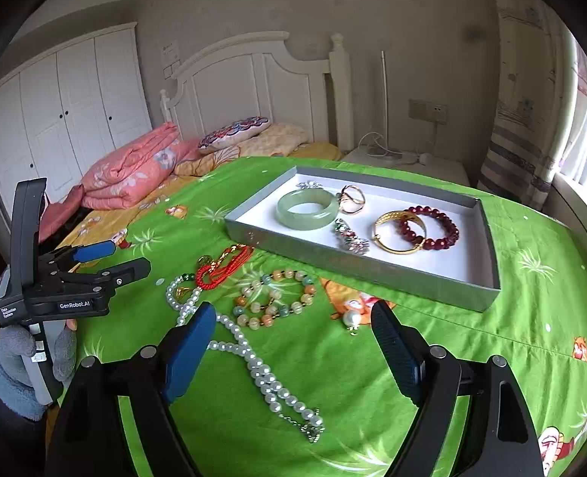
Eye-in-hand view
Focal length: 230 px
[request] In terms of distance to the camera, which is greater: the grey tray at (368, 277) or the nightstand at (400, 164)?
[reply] The nightstand
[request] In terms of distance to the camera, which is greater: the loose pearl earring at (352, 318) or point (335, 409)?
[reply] The loose pearl earring at (352, 318)
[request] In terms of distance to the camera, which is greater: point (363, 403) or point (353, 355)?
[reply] Point (353, 355)
